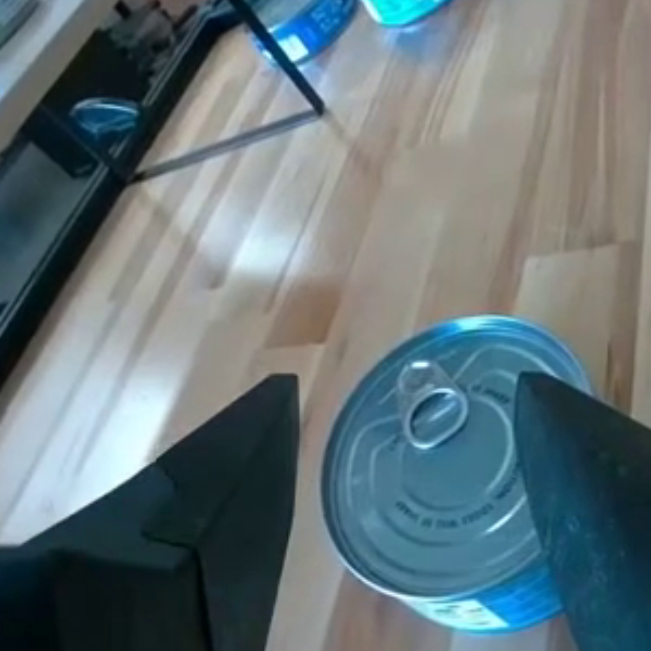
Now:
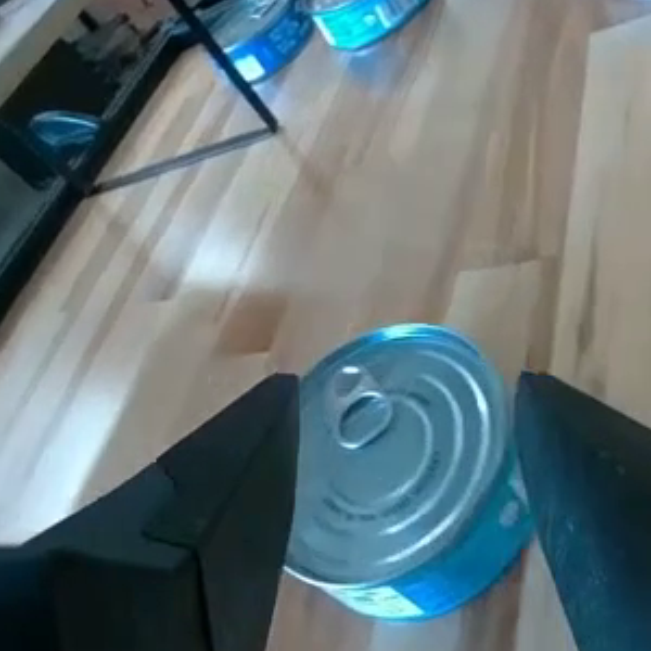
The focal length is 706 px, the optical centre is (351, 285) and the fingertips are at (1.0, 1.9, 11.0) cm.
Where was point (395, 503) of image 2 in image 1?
[477, 508]
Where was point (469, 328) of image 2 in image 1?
[545, 319]
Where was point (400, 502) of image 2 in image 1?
[482, 507]
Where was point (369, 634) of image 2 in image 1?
[448, 647]
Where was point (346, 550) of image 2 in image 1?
[423, 558]
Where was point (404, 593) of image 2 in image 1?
[490, 606]
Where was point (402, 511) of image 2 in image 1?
[486, 517]
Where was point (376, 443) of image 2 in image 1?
[451, 444]
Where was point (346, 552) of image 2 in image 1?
[423, 560]
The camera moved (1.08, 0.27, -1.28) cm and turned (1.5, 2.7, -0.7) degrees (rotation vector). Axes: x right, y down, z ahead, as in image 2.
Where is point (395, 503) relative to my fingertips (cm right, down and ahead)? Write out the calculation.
Match in image 1: (477, 508)
Lens distortion: small
Corrected for the turn = (477, 508) rotated by (-1.5, -2.7, 0.7) degrees = (441, 528)
Disparity in x = 441 − 395 = 46 px
Pixels from centre = 441 − 351 = 90 px
Depth = (focal length × move right − pixels from centre × move ahead) / disparity = (706 × 1.08 − 90 × (-1.28)) / 46 = (762.48 − (-115.2)) / 46 = 877.68 / 46 = 19.1 cm
Right of the camera = (x − centre x) × depth / focal length = (395 − 351) × 19.1 / 706 = 1.2 cm
Down from the camera = (y − centre y) × depth / focal length = (503 − 285) × 19.1 / 706 = 5.9 cm
Offset = (right, down, depth) − fingertips = (1.2, 5.9, 19.1) − (1.0, 1.9, 11.0) = (0.2, 4.0, 8.1) cm
If I closed now, would that point be between the fingertips? no
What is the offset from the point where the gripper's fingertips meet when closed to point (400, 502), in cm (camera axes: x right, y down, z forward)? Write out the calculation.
Match in image 1: (482, 507)
Lens distortion: small
Corrected for the turn = (482, 507) rotated by (-1.5, -2.7, 0.7) degrees = (446, 527)
Disparity in x = 446 − 400 = 46 px
Pixels from centre = 446 − 351 = 95 px
Depth = (focal length × move right − pixels from centre × move ahead) / disparity = (706 × 1.08 − 95 × (-1.28)) / 46 = (762.48 − (-121.6)) / 46 = 884.08 / 46 = 19.2 cm
Right of the camera = (x − centre x) × depth / focal length = (400 − 351) × 19.2 / 706 = 1.3 cm
Down from the camera = (y − centre y) × depth / focal length = (502 − 285) × 19.2 / 706 = 5.9 cm
Offset = (right, down, depth) − fingertips = (1.3, 5.9, 19.2) − (1.0, 1.9, 11.0) = (0.3, 4.0, 8.2) cm
If I closed now, would that point be between the fingertips? no
